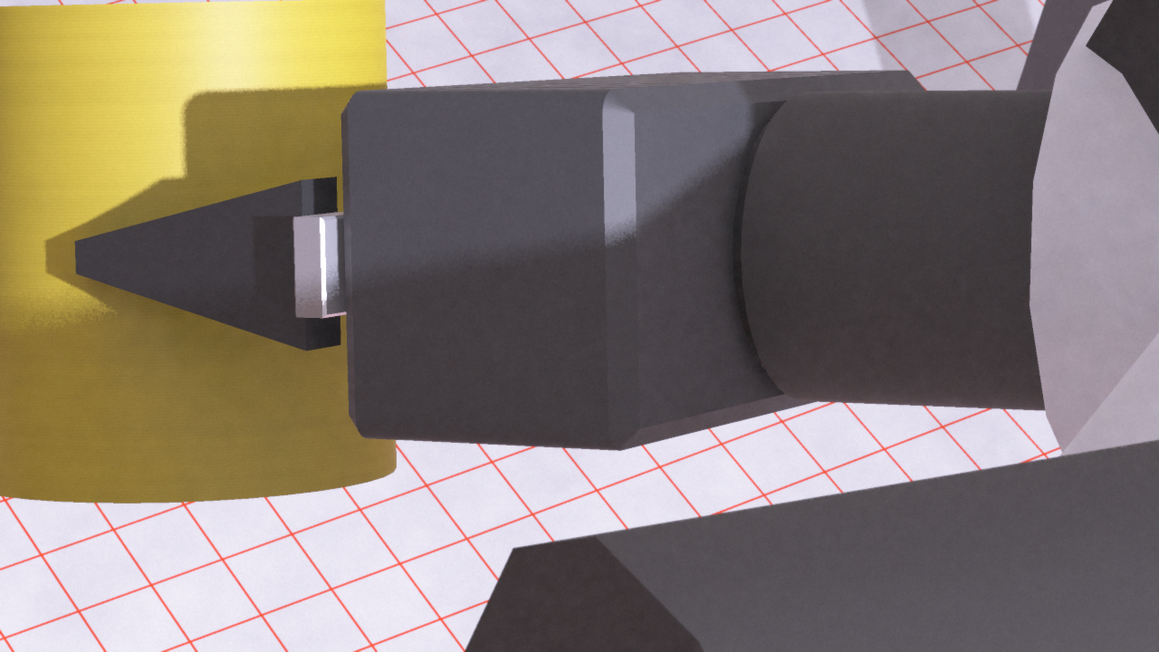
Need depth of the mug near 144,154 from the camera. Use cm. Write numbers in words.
Sixty-one centimetres
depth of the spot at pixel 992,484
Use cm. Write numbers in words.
Thirty-five centimetres
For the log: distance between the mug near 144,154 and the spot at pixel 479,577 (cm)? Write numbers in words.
One hundred forty-five centimetres
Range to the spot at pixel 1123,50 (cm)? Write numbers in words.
Fifty-four centimetres
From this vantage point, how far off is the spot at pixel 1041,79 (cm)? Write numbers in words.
Two hundred thirteen centimetres
